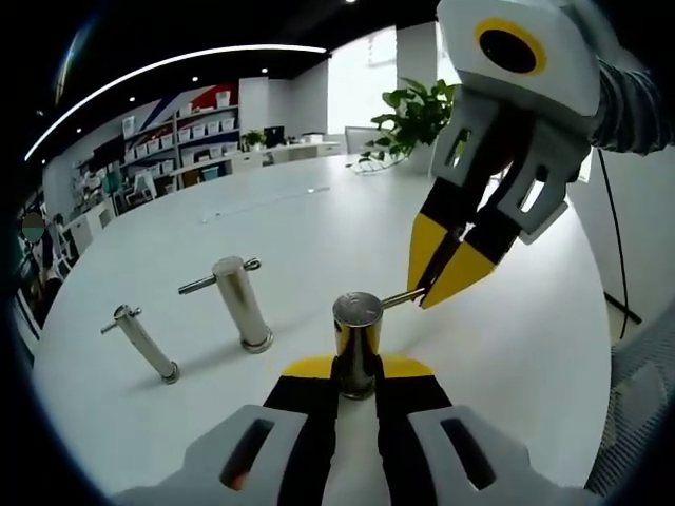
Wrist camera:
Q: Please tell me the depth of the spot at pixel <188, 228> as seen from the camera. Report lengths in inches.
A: 13.0in from the camera.
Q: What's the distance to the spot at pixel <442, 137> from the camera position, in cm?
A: About 10.4cm.
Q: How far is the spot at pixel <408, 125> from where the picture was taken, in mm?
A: 616mm or so.
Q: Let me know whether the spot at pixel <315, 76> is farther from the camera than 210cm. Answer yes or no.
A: Yes
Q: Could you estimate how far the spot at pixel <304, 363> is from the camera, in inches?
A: I'd say 3.6in.
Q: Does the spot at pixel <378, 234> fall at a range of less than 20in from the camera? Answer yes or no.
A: Yes
